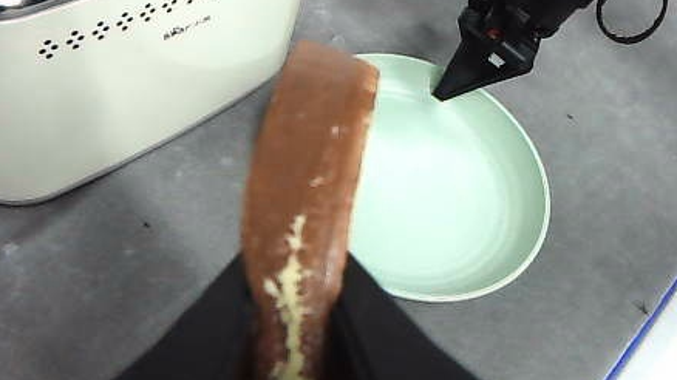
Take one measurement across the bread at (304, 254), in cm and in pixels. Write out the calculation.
Physical span ≈ 1.5 cm
Opposite edges: (242, 244), (347, 261)
Span in the image = sqrt((347 - 242)^2 + (261 - 244)^2) = 106 px
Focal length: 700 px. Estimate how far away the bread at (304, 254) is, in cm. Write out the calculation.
Depth = focal length * physical span / span in the image = 700 * 1.5 / 106 = 9.9 cm
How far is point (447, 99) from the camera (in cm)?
55.0
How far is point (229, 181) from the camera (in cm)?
48.3
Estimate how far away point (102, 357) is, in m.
0.39
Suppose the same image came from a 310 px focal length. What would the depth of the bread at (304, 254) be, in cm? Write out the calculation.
Depth = focal length * physical span / span in the image = 310 * 1.5 / 106 = 4.4 cm
